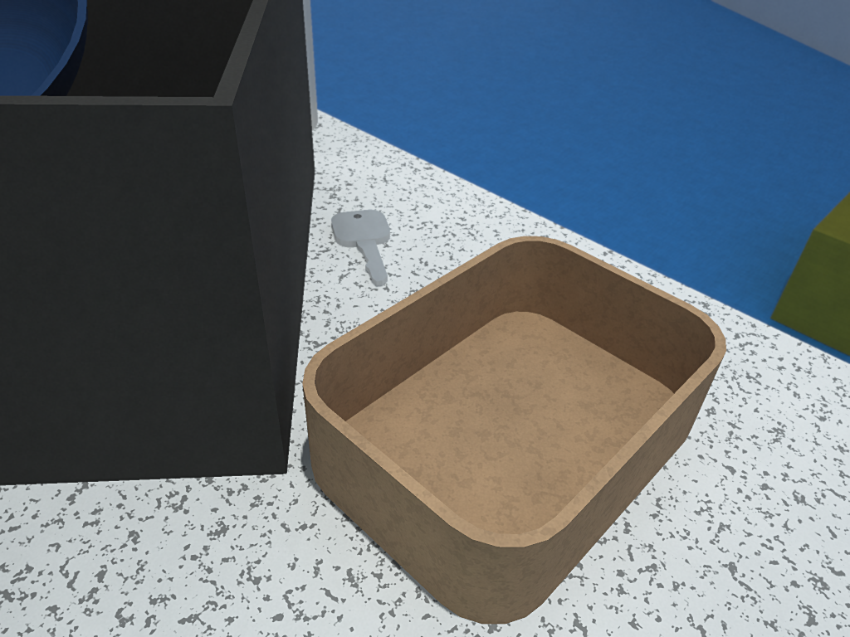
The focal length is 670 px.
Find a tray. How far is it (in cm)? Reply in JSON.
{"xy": [506, 418], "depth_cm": 23.0}
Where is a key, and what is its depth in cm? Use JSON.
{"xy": [363, 237], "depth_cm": 31.0}
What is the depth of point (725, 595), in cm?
18.7
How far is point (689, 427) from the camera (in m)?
0.22
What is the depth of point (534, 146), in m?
2.21
